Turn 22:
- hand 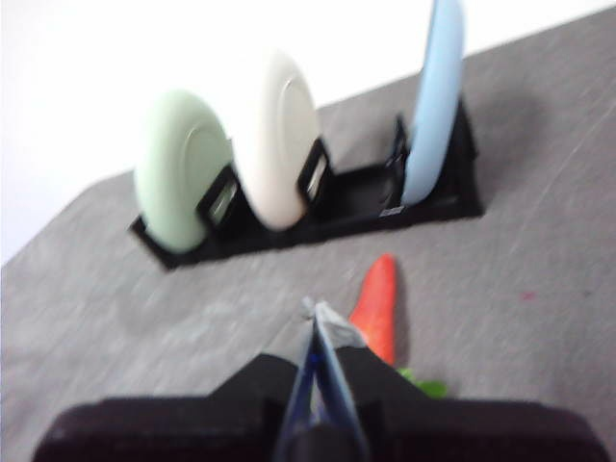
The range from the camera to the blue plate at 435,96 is 12.7 in.
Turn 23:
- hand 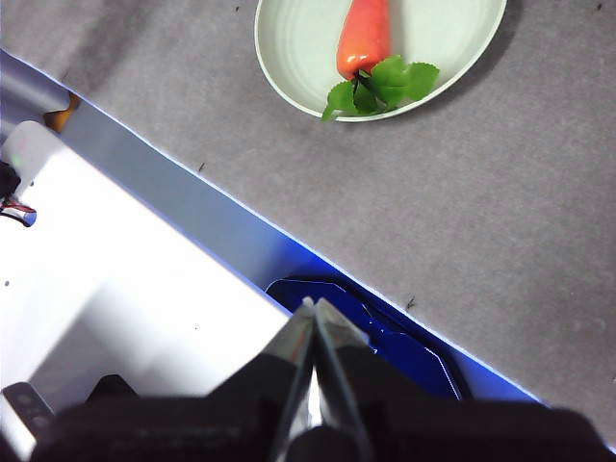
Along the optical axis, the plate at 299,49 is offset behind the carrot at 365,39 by 2.5 in.
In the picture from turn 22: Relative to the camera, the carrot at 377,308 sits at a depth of 13.6 in.
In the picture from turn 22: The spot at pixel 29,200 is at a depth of 39.4 in.
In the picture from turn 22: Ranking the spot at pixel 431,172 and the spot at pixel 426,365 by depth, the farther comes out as the spot at pixel 431,172.
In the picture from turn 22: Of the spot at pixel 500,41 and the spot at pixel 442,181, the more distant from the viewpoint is the spot at pixel 500,41.
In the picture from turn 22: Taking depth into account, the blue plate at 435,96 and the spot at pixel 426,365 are 7.8 in apart.
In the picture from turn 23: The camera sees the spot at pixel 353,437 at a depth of 2.9 in.
